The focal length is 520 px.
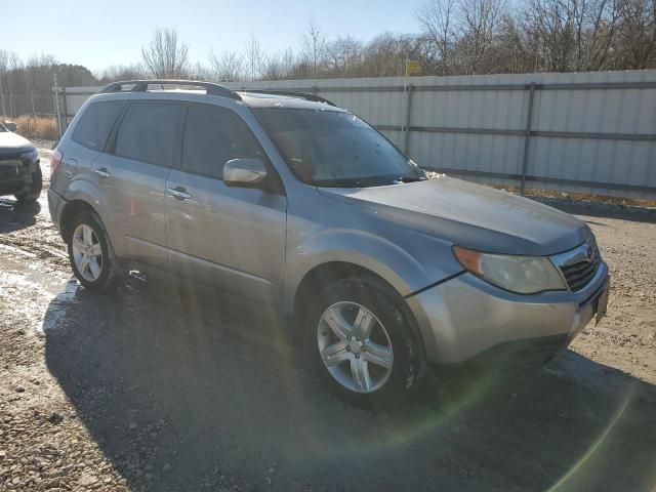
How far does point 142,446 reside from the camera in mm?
2672

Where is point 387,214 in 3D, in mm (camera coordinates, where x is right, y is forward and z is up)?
(336, 2932, 175)

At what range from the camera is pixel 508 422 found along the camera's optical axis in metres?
2.98

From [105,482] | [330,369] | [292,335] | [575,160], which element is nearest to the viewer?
[105,482]

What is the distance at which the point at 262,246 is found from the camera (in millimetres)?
3381

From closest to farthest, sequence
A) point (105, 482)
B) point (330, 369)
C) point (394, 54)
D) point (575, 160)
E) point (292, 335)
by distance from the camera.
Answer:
point (105, 482) → point (330, 369) → point (292, 335) → point (575, 160) → point (394, 54)

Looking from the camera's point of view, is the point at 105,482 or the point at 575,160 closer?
the point at 105,482

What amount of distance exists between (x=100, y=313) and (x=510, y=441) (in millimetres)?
3368

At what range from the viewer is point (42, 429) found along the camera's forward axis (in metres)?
2.80

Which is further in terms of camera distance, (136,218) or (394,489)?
(136,218)

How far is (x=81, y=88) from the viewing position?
818 inches

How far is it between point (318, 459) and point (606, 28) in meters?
20.7

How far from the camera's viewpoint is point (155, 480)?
96.0 inches

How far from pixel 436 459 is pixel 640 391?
1601mm

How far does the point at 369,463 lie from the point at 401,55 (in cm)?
3278

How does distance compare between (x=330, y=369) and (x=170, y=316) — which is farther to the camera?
(x=170, y=316)

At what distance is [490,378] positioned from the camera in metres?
3.33

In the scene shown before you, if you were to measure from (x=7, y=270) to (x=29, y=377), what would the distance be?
266cm

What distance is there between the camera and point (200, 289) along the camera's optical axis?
3967 millimetres

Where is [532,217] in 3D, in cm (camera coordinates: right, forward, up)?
(124, 317, 17)

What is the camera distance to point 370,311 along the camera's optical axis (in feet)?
9.57

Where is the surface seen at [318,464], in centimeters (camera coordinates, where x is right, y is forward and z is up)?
(-5, 259, -108)

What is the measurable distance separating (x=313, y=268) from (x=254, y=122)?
1155mm
